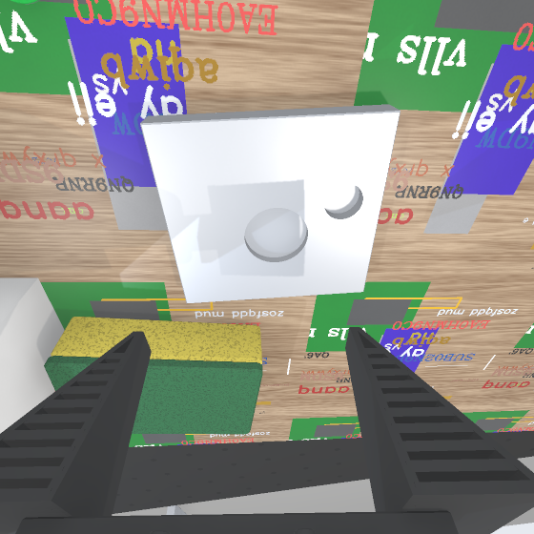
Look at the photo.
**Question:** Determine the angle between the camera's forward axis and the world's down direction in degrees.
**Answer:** Around 37°

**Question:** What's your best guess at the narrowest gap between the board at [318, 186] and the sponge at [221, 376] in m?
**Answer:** Around 0.025 m

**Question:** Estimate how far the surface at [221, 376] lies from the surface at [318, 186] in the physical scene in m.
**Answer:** Around 0.110 m

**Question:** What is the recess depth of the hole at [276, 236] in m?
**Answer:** Around 0.004 m

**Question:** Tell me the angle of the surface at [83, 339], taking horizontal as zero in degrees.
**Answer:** Around 90°

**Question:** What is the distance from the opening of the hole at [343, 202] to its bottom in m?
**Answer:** Around 0.006 m

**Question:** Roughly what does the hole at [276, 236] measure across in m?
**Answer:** Around 0.029 m

